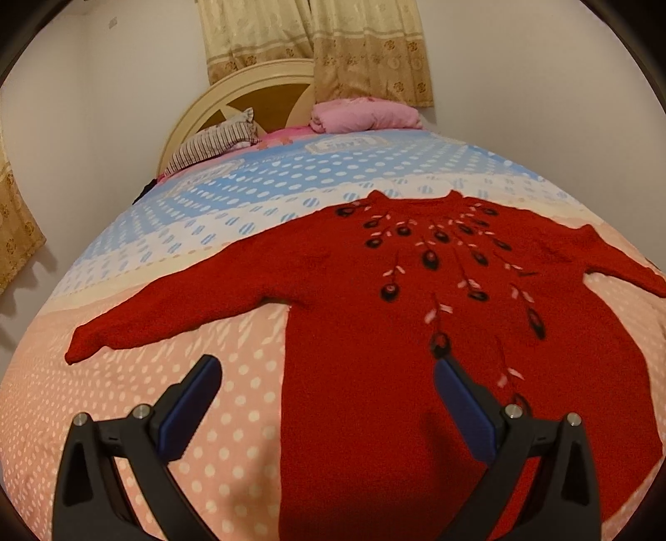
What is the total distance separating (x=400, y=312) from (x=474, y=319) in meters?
0.068

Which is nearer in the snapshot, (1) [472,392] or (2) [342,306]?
(1) [472,392]

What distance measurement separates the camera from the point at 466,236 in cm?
30.5

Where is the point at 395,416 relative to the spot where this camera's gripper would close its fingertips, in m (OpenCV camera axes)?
(0.047, 0.053, 0.019)

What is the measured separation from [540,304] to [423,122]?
1.961m

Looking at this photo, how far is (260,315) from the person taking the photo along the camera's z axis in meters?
0.250

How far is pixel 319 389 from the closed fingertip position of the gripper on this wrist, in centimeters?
6.1

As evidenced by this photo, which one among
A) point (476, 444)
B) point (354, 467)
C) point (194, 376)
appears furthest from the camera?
point (354, 467)

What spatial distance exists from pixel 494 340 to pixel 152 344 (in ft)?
1.143

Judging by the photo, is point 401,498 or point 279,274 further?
point 279,274

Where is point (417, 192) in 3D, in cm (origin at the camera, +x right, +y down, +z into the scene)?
(17.2, -16.9, 42.9)

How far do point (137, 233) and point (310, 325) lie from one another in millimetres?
618

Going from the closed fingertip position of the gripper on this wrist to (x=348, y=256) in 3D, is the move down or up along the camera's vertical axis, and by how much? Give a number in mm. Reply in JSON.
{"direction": "up", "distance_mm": 67}

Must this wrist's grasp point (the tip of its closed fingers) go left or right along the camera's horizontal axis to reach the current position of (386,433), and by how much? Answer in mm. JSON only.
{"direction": "right", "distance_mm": 41}

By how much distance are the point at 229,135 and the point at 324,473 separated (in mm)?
1652

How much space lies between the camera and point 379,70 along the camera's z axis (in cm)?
125.3

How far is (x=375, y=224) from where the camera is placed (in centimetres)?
35.6

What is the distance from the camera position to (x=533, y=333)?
0.541ft

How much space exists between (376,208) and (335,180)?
8.12 inches

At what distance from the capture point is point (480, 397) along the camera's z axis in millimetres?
72

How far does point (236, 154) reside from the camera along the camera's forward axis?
114.6 centimetres

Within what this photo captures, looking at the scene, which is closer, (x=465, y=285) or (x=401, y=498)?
(x=401, y=498)

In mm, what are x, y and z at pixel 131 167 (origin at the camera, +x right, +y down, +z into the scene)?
(-1635, -996, 1537)

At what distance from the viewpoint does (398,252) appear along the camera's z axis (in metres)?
0.290

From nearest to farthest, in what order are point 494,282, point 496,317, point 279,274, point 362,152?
point 496,317 → point 494,282 → point 279,274 → point 362,152

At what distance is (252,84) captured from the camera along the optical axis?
128.7cm

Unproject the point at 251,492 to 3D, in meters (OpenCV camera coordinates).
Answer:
(-0.048, 0.138, 0.122)
